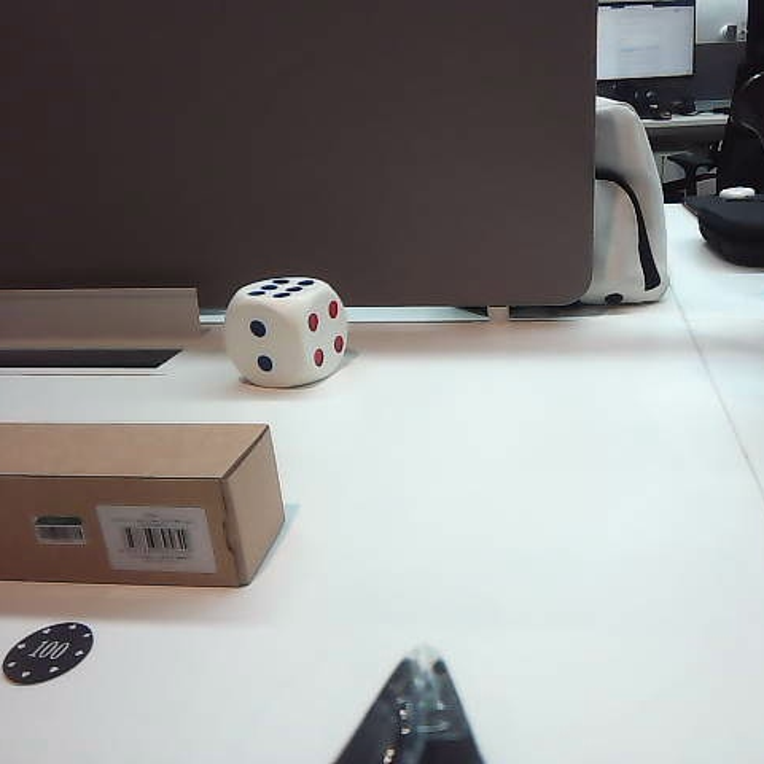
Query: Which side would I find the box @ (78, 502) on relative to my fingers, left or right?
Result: left
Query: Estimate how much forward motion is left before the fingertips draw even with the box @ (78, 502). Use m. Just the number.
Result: 0.224
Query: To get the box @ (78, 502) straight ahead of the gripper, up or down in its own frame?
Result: down
